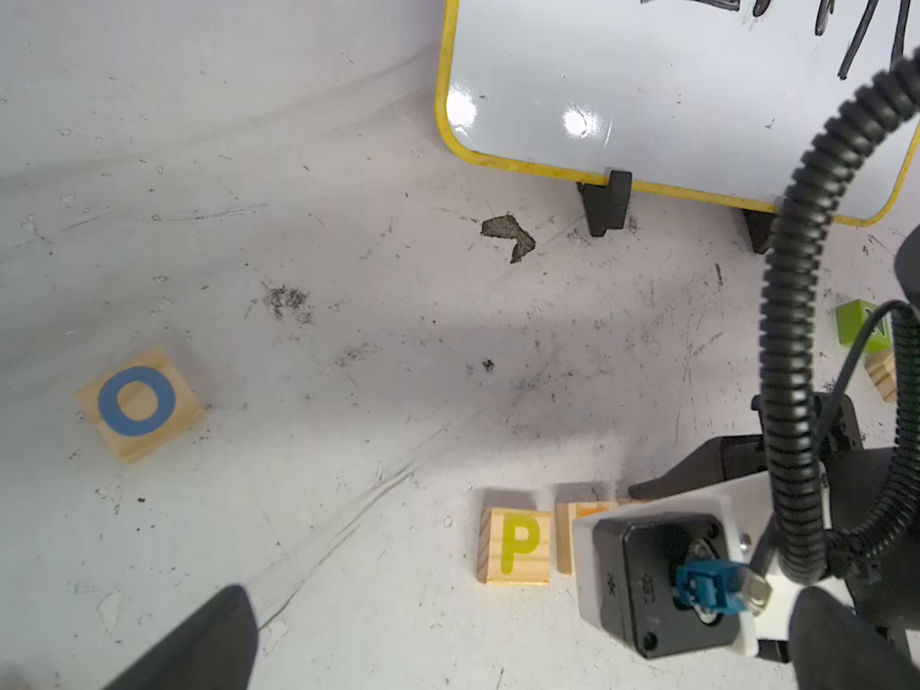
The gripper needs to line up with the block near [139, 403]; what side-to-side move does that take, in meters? Should be 0.144 meters to the left.
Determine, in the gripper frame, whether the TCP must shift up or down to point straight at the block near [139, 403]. It's down in the gripper's frame.
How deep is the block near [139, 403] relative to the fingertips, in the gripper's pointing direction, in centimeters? 10.0 centimeters more.
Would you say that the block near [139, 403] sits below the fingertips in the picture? No.
